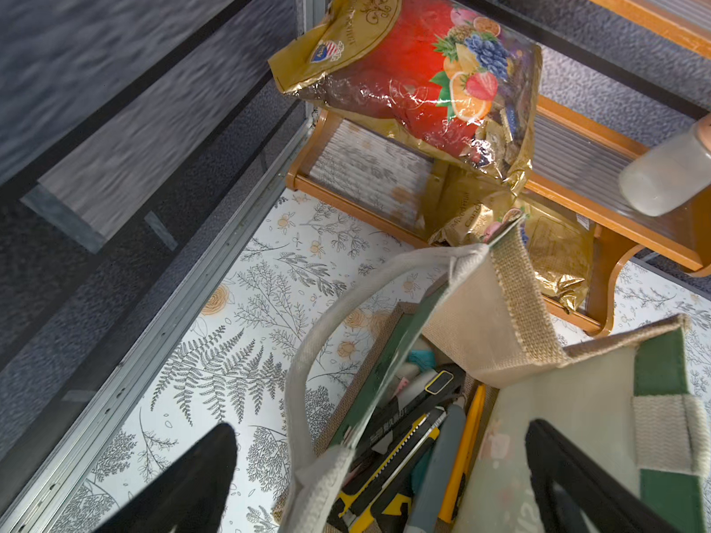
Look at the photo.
Give the 3D distance separating point (297,293) and point (160,192). [millimeters] Digits only.
Answer: 177
what is distance of point (497,398) to the camera
[millimeters] Digits only.
Answer: 342
What is the distance between the camera and point (160,192), in millimeters? Digits only.
Answer: 320
Depth estimate for point (155,278), please. [millimeters] Digits only.
Answer: 373
